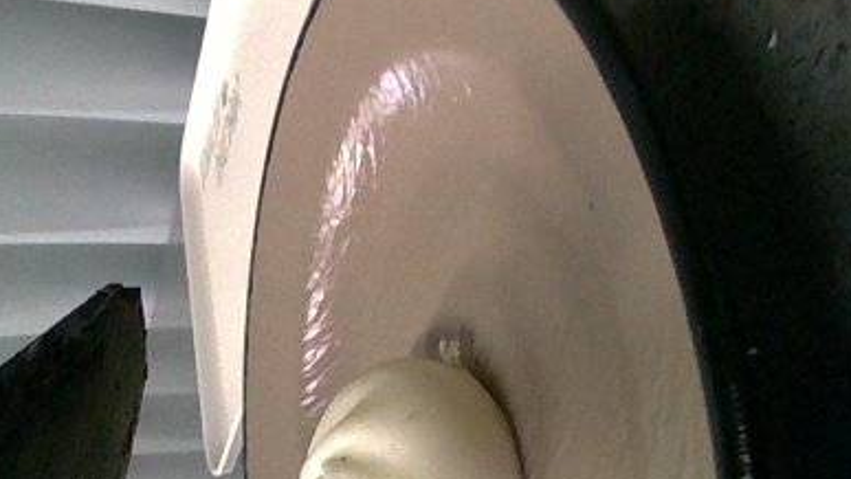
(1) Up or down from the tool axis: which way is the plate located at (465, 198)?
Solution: down
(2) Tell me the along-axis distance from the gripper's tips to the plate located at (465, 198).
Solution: 9.3 cm
